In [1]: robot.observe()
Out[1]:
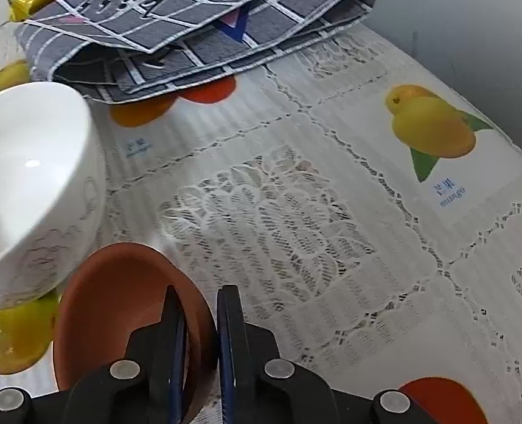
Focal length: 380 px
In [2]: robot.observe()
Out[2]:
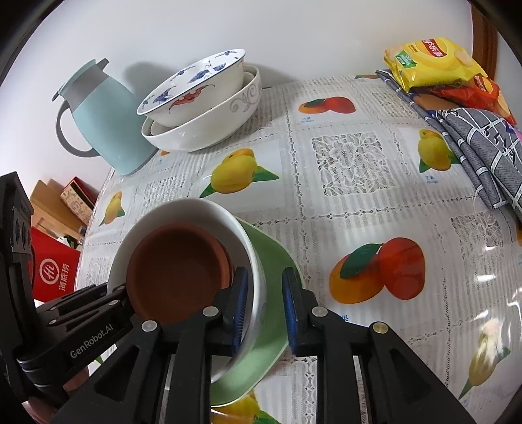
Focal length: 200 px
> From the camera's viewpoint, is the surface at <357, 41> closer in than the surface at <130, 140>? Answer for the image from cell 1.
nope
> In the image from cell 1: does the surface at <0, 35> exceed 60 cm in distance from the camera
nope
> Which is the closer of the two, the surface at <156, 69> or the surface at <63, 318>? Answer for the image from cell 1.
Going with the surface at <63, 318>.
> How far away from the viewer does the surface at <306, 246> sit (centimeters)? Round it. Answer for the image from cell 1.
Looks like 16 cm.
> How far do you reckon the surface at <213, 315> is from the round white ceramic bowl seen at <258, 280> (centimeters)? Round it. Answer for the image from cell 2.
That's roughly 3 cm.
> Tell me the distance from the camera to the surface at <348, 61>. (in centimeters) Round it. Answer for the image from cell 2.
27 cm from the camera.
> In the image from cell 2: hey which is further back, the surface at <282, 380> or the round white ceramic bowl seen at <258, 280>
the surface at <282, 380>
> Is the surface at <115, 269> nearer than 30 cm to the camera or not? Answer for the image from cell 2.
yep
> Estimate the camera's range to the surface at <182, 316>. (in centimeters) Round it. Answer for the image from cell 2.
It's 11 cm away.
